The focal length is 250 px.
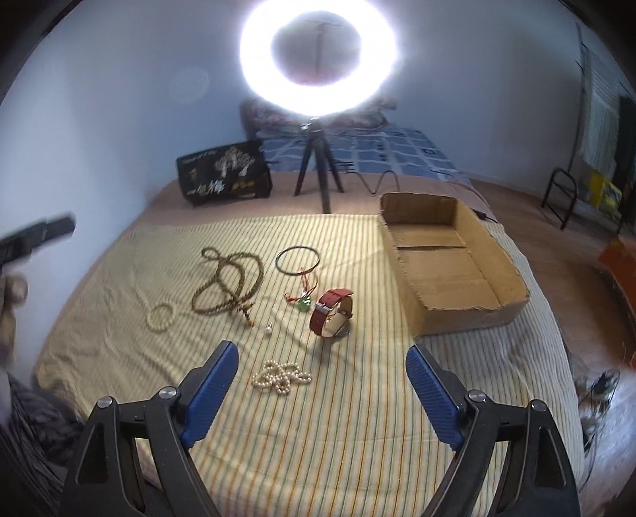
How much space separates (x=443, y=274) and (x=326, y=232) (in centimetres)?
21.7

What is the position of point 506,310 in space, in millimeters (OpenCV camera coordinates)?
(222, 40, 227)

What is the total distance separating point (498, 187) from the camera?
1.455 m

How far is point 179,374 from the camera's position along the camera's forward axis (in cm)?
24.8

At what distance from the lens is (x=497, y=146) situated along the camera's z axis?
128.3cm

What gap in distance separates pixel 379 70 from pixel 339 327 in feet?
1.468

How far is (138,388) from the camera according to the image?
23.0cm

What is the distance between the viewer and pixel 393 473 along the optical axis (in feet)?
0.547

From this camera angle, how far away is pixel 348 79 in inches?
13.25

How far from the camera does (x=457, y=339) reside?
266 mm

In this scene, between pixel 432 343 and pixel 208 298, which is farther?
pixel 208 298

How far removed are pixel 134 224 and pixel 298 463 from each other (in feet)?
2.260

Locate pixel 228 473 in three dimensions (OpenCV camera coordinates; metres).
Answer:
(-0.090, 0.194, 0.170)

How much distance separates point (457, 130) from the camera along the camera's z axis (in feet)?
4.327

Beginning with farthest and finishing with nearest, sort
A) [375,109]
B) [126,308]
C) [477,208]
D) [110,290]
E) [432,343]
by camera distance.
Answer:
[375,109] → [477,208] → [110,290] → [126,308] → [432,343]

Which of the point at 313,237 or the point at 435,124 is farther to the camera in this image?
the point at 435,124

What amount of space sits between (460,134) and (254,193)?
1.632 m

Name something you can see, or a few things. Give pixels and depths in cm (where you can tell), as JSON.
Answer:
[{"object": "black bangle", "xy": [298, 260]}, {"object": "tripod", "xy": [320, 154], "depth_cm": 45.1}, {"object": "white pearl strand", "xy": [280, 377]}, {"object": "red-cord green pendant", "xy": [303, 302]}, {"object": "long brown bead necklace", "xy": [226, 282]}, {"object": "open cardboard box", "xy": [449, 271], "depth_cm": 34.5}]
